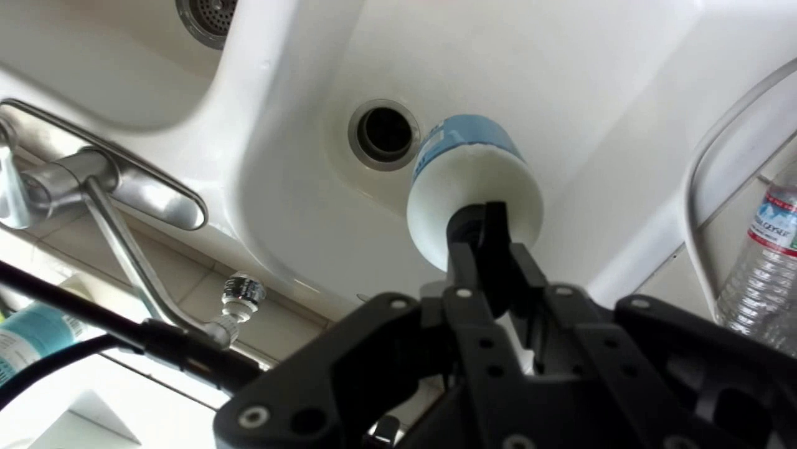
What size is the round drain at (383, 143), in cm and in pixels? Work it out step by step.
Physical span: about 11.1 cm
Edge pixels: (383, 100), (383, 170)
Apparent span = 170 - 100 = 70 px
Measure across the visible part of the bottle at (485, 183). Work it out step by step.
Physical span: about 5.4 cm
Edge pixels: (407, 204), (530, 172)
Apparent span = sqrt((530 - 407)^2 + (204 - 172)^2) = 127 px
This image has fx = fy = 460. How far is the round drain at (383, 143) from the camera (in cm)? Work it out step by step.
Distance = focal length * physical span / apparent span = 460 * 11.1 / 70 = 72.9 cm
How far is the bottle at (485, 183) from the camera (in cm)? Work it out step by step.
Distance = focal length * physical span / apparent span = 460 * 5.4 / 127 = 19.6 cm
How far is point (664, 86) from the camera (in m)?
0.565
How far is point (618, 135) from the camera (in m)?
0.616
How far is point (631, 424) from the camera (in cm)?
7.4
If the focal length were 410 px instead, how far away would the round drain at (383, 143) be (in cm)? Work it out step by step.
Distance = focal length * physical span / apparent span = 410 * 11.1 / 70 = 65.0 cm
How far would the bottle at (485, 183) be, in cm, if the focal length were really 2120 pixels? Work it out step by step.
Distance = focal length * physical span / apparent span = 2120 * 5.4 / 127 = 90.1 cm
